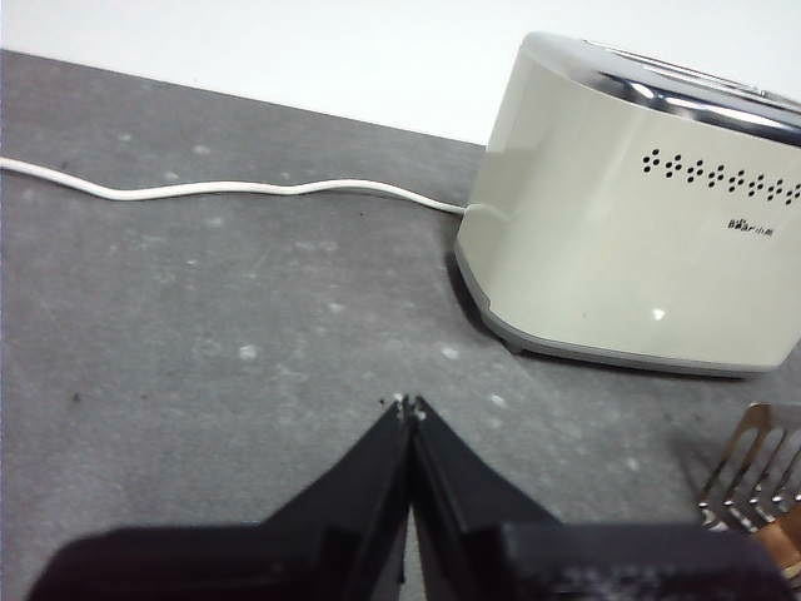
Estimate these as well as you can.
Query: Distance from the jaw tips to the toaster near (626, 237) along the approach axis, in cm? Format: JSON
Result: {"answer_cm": 20}
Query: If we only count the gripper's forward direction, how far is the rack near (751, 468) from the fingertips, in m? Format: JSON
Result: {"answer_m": 0.17}
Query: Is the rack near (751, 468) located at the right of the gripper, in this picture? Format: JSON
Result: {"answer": true}
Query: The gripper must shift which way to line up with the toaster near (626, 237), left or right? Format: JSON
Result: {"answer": "right"}
